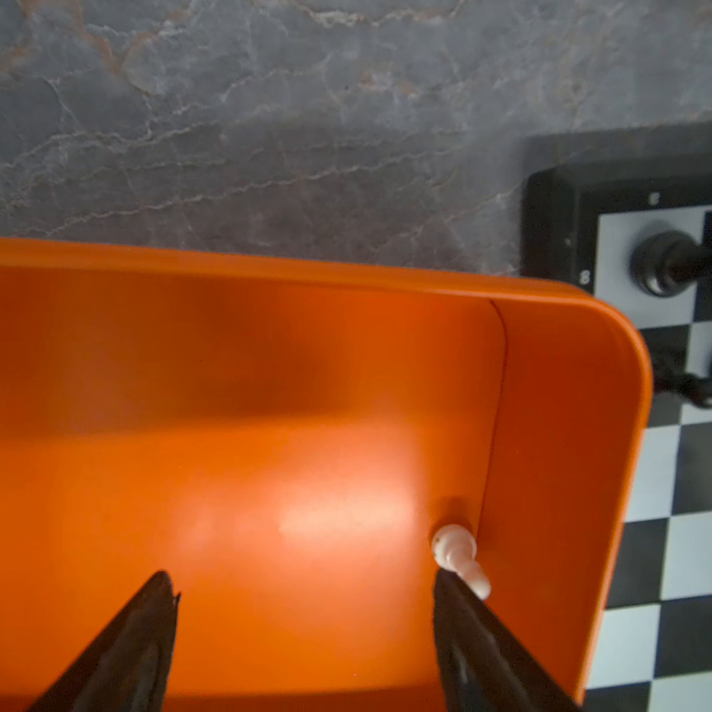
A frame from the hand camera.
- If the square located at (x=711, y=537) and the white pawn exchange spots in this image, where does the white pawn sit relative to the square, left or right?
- right
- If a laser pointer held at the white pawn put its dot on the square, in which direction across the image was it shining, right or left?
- right
